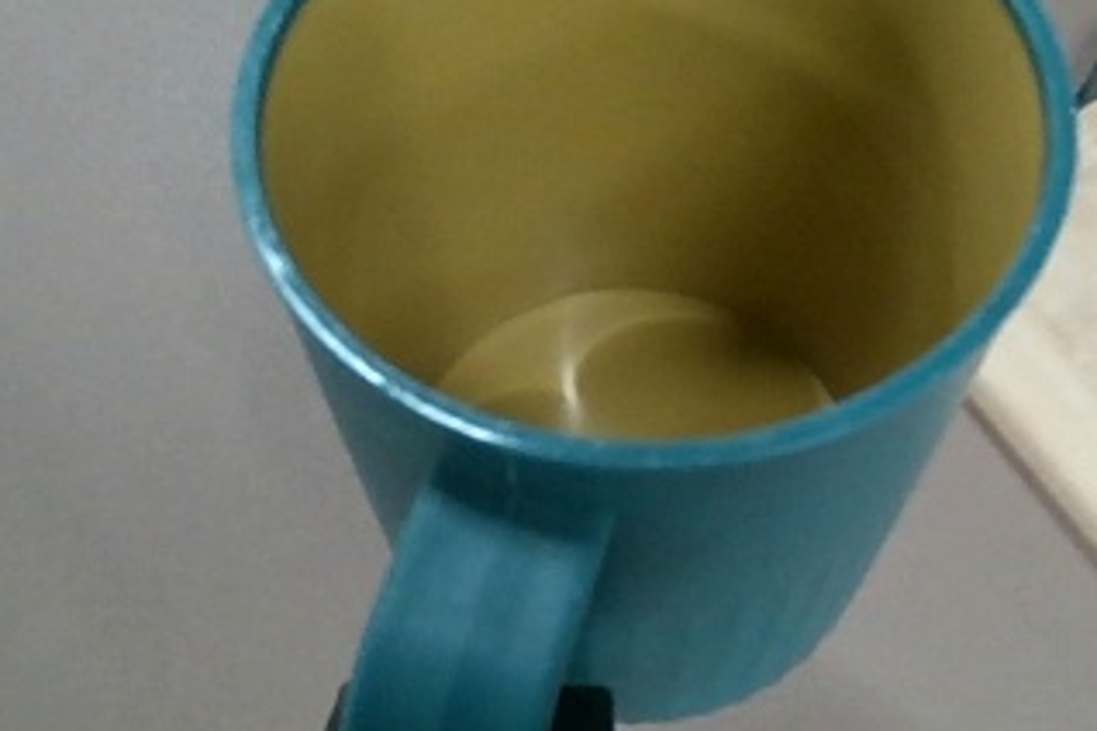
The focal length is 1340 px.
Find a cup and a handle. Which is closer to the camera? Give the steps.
Cup: pixel (657, 125), depth ≈ 19.3 cm
Handle: pixel (470, 632), depth ≈ 12.2 cm
Depths: 12.2 < 19.3
Closer: handle
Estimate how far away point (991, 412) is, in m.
0.317
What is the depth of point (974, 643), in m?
0.306
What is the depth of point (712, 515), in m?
0.129
